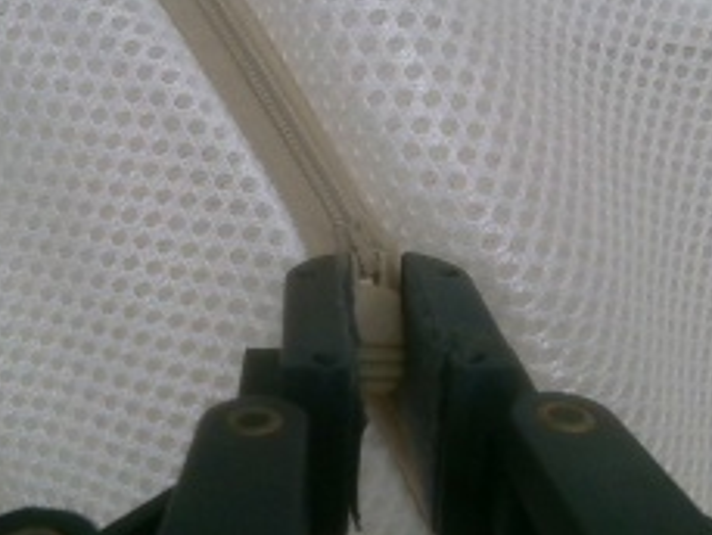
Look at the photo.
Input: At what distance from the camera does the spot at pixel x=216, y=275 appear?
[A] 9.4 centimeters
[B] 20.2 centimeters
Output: [A] 9.4 centimeters
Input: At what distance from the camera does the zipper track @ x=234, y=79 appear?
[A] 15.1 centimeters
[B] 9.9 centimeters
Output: [B] 9.9 centimeters
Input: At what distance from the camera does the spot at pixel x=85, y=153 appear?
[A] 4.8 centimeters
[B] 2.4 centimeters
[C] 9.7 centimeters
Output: [C] 9.7 centimeters
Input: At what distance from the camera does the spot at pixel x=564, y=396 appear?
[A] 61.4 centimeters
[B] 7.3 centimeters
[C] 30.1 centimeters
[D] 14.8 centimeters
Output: [B] 7.3 centimeters
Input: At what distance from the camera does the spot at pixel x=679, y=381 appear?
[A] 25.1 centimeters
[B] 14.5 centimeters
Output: [B] 14.5 centimeters
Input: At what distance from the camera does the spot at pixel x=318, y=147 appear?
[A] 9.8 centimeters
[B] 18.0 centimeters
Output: [A] 9.8 centimeters
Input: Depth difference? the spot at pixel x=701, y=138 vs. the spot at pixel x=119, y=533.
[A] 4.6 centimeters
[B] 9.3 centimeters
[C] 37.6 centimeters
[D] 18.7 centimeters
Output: [B] 9.3 centimeters
